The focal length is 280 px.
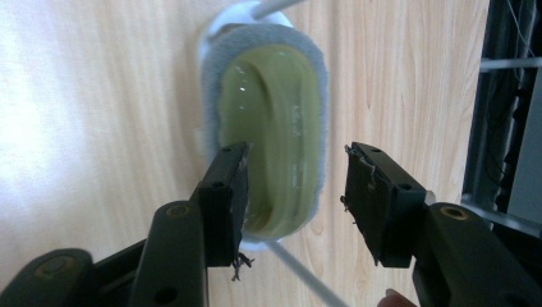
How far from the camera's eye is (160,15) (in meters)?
0.17

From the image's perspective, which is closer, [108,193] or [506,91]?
[108,193]

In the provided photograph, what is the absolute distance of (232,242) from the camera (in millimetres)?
77

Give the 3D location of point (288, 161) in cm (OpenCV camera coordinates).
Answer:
(0.9, 0.4, 14.3)

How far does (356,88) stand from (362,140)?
5.1cm

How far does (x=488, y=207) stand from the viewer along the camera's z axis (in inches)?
70.43

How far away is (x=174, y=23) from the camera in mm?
169

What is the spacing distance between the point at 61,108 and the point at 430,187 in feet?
1.25

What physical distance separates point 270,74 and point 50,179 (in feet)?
0.45

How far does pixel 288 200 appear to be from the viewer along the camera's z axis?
149 millimetres

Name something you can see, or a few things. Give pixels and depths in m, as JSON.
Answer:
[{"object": "green sponge", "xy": [271, 134], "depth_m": 0.142}]

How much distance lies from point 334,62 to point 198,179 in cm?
14.6

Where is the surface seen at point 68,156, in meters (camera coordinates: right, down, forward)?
(-0.116, 0.002, 0.159)

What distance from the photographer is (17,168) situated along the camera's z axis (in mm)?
149

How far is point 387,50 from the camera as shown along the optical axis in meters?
0.26

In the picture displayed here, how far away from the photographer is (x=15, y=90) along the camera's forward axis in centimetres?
14.1

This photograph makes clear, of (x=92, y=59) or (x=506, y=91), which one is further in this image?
(x=506, y=91)
